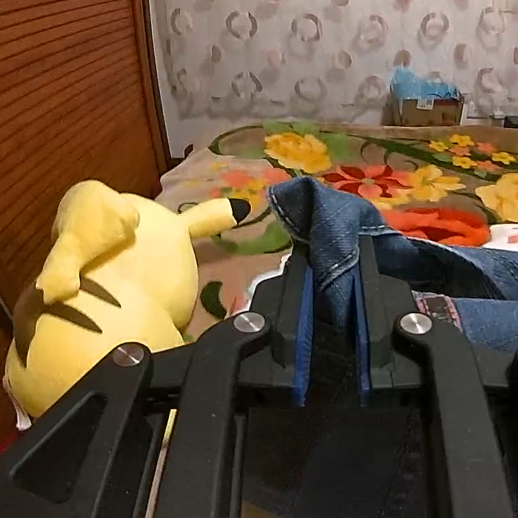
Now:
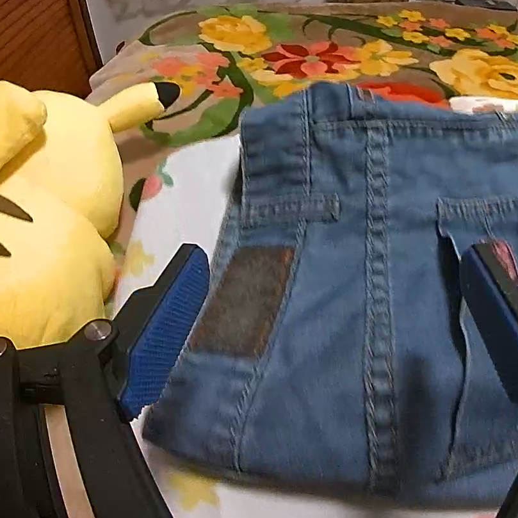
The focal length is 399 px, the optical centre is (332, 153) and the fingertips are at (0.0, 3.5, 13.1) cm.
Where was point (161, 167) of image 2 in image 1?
[231, 273]
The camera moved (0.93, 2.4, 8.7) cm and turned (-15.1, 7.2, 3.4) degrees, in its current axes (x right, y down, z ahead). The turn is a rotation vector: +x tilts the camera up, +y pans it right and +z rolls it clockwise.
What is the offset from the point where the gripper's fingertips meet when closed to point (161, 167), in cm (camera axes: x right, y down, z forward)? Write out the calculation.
Match in image 1: (231, 273)
Lens distortion: too large to triangulate
Estimated depth ≈ 26.9 cm
Right of the camera ≈ -12.4 cm
Down from the camera ≈ 1.0 cm
From the fingertips = (right, down, depth) - fingertips = (-12.4, 1.0, 26.9) - (0.0, 3.5, 13.1) = (-12.4, -2.5, 13.8) cm
Is that point where the fingertips would close? no
